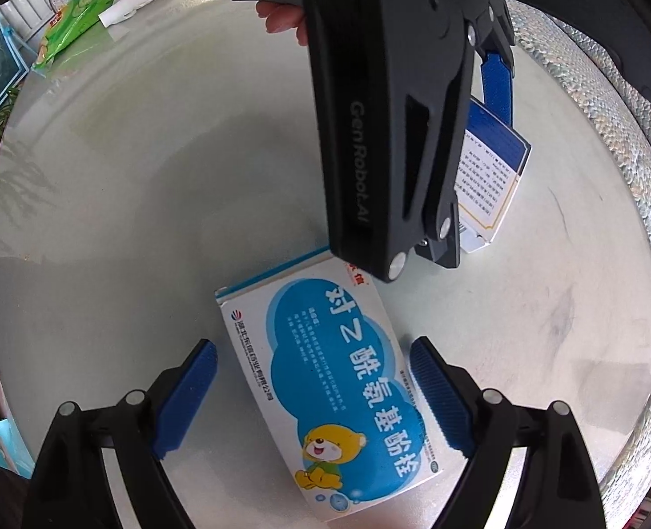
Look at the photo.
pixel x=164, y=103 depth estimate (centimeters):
16
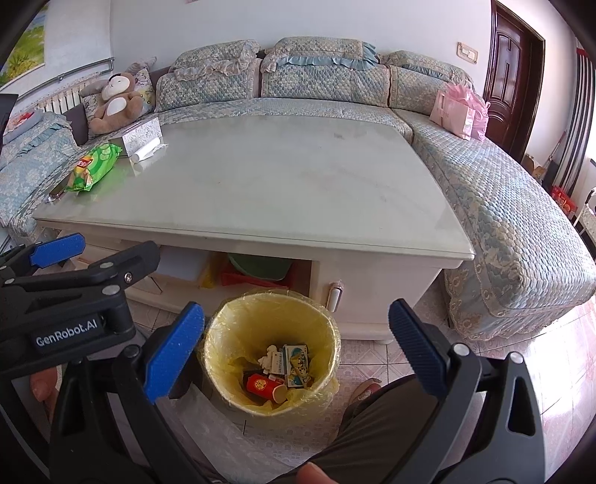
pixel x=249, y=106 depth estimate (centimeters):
119
